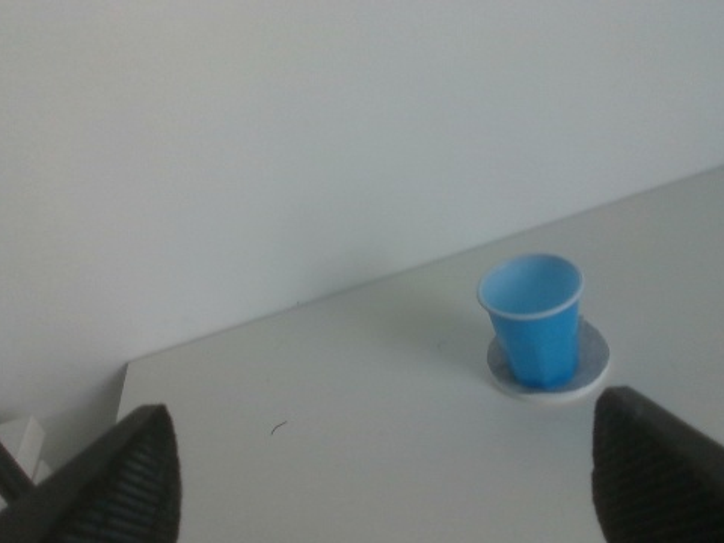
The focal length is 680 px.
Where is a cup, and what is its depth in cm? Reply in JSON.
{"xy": [528, 291], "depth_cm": 51.6}
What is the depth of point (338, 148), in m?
0.605
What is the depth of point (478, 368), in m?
0.539
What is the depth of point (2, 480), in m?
0.430
